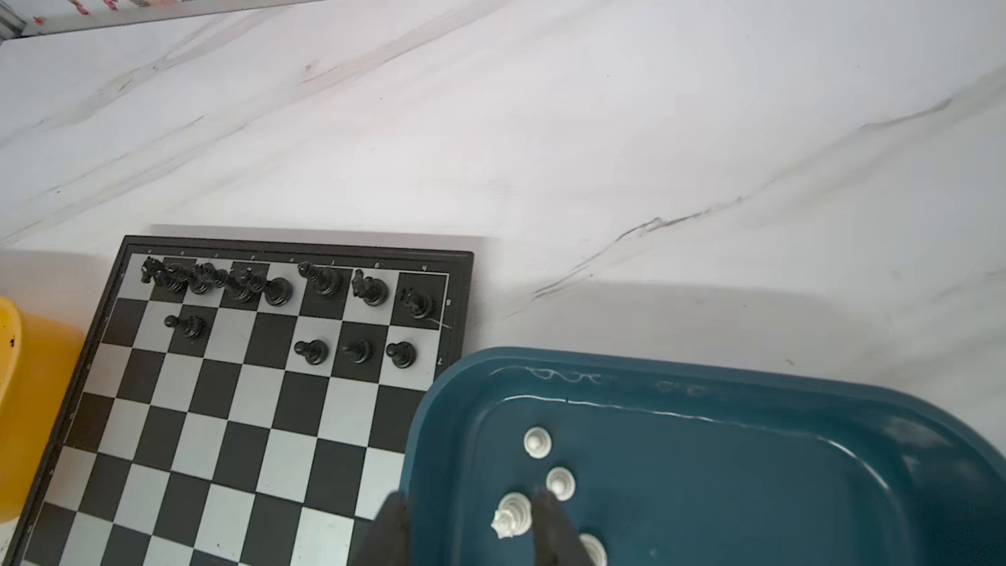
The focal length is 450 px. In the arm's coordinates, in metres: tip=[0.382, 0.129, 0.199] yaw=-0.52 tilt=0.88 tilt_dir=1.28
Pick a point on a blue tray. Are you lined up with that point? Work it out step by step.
Blue tray: pixel (828, 538)
Spot straight below the gripper: (545, 473)
Offset right in the picture ≈ 0.135 m
Offset up in the picture ≈ -0.026 m
Picture right, in the arm's axes = (cos(yaw), sin(yaw)) = (cos(-0.52), sin(-0.52)) = (0.868, -0.497)
Picture up, in the arm's axes = (-sin(yaw), cos(yaw)) = (0.497, 0.868)
Move = offset right × picture right + offset up × picture up = 0.135 × (0.868, -0.497) + (-0.026) × (0.497, 0.868) = (0.104, -0.090) m
Target = tip + move = (0.382, 0.129) + (0.104, -0.090) = (0.486, 0.039) m
Length of the move = √(0.104² + (-0.090)²) = 0.138 m
Lined up (within 0.02 m)? 0.138 ≥ 0.02, so no
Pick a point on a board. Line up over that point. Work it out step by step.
Board: pixel (221, 463)
Spot straight below the gripper: (545, 473)
Offset right in the picture ≈ -0.211 m
Offset up in the picture ≈ 0.006 m
Picture right, in the arm's axes = (cos(yaw), sin(yaw)) = (cos(-0.52), sin(-0.52)) = (0.868, -0.497)
Picture up, in the arm's axes = (-sin(yaw), cos(yaw)) = (0.497, 0.868)
Move = offset right × picture right + offset up × picture up = -0.211 × (0.868, -0.497) + 0.006 × (0.497, 0.868) = (-0.180, 0.110) m
Target = tip + move = (0.382, 0.129) + (-0.180, 0.110) = (0.202, 0.239) m
Length of the move = √((-0.180)² + 0.110²) = 0.211 m
Already lined up (within 0.02 m)? 0.211 ≥ 0.02, so no
